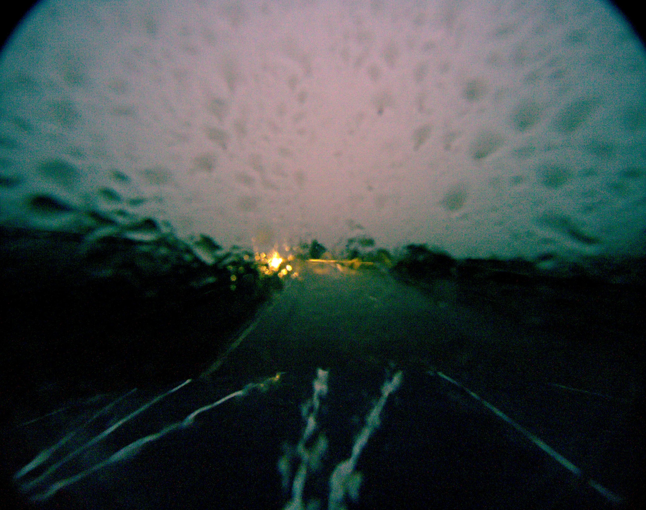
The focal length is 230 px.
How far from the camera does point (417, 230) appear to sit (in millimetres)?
2605

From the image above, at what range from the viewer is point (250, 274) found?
12995mm

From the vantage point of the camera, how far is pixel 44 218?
25.0 m

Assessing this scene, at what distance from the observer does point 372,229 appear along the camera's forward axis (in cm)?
290

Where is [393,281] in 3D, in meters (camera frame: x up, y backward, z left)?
(-1.40, -13.11, -4.01)

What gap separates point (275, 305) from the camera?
794cm

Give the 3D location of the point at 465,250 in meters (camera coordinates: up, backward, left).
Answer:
(0.08, -2.61, -1.63)

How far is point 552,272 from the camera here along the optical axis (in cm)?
703

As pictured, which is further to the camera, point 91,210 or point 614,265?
point 91,210

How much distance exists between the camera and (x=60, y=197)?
24.0 metres

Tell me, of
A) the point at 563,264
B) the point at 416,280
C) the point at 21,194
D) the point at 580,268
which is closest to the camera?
the point at 580,268

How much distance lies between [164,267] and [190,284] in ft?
3.28

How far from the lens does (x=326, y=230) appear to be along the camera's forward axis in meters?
2.88

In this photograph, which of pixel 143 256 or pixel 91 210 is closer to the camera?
pixel 143 256

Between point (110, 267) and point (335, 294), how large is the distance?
712cm

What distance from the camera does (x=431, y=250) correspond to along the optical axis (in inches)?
989

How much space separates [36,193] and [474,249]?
37641 millimetres

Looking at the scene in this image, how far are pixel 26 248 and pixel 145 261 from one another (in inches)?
86.0

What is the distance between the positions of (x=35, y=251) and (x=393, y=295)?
892cm

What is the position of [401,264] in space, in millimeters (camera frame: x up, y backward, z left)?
(-576, -18793, -6419)

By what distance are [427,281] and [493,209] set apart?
35.2ft

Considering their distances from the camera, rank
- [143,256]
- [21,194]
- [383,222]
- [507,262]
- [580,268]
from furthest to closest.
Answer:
[21,194] → [507,262] → [580,268] → [143,256] → [383,222]

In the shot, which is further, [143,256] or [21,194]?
[21,194]
